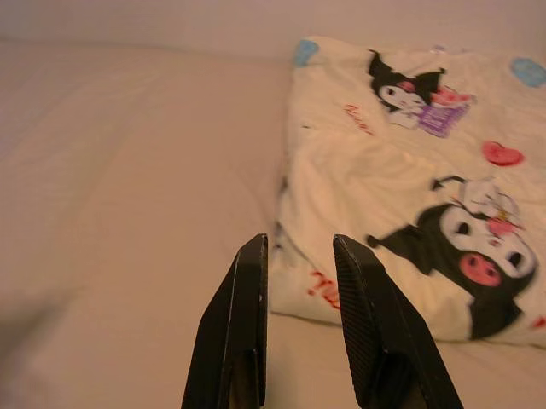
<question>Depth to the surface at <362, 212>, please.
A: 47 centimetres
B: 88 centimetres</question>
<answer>A</answer>
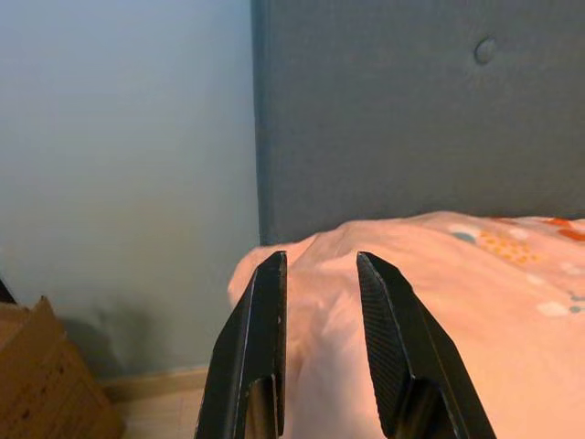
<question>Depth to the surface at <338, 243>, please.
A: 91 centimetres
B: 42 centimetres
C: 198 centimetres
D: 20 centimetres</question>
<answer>B</answer>
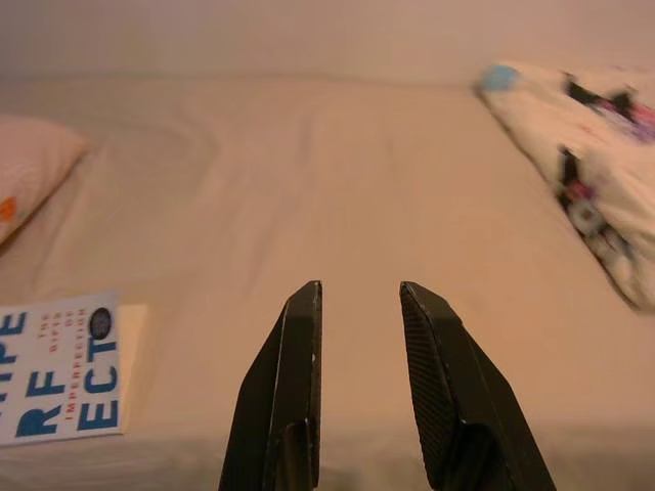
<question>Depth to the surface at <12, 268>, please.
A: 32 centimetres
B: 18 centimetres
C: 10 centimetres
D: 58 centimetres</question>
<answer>D</answer>
